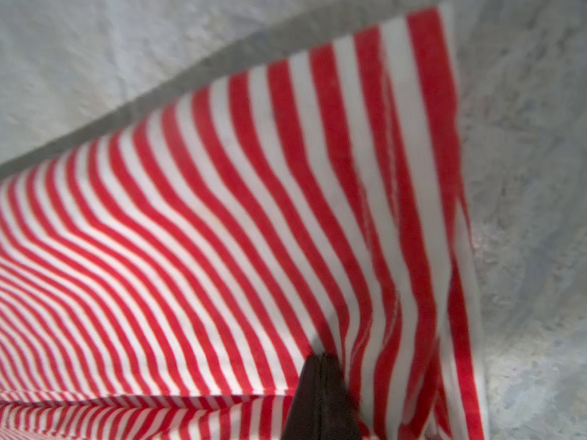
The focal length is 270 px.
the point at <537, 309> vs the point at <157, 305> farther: the point at <157, 305>
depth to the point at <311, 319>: 9.1 cm
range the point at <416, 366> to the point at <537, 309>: 3.9 cm
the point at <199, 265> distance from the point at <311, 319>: 4.1 cm
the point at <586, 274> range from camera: 6.7 cm
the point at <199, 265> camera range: 9.3 cm
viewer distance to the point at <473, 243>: 7.2 cm
